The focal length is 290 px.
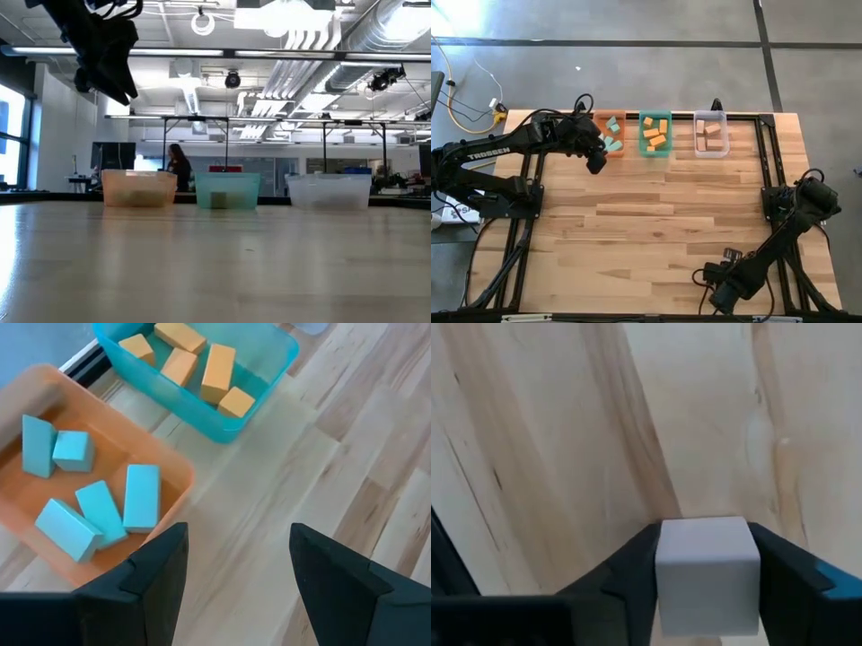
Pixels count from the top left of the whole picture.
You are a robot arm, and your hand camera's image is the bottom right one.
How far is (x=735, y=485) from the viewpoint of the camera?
0.337 feet

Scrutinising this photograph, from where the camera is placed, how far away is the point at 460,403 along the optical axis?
10.9 cm

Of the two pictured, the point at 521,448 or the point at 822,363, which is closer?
the point at 822,363

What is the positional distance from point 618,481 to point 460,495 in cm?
6.3

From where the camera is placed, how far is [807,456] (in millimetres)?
96

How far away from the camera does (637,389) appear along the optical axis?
9.9cm

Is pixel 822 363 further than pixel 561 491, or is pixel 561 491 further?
pixel 561 491

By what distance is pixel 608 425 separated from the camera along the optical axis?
0.340 feet

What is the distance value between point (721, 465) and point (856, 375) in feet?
0.17

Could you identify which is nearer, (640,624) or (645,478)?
(640,624)

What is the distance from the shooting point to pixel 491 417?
10.9 cm

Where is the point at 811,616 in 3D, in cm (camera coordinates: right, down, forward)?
(3.5, 2.9, 5.9)

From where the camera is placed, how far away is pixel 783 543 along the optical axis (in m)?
0.08

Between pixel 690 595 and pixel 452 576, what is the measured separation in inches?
4.12

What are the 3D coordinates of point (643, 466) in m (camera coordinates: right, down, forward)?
(-0.001, -0.007, 0.106)

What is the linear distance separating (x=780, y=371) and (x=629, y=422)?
0.05 m

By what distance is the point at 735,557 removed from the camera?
0.08 m
